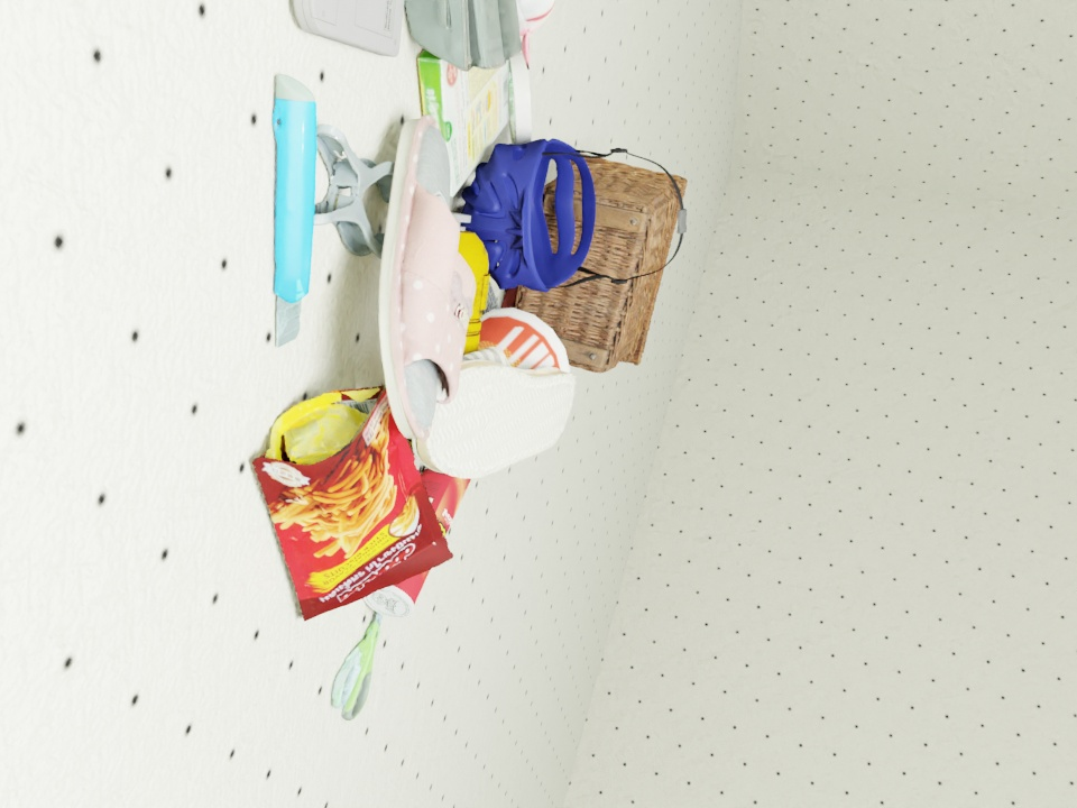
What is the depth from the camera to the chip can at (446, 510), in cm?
104.8
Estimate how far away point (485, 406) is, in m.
0.920
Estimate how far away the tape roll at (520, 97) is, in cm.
106.6
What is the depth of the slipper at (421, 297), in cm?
80.0
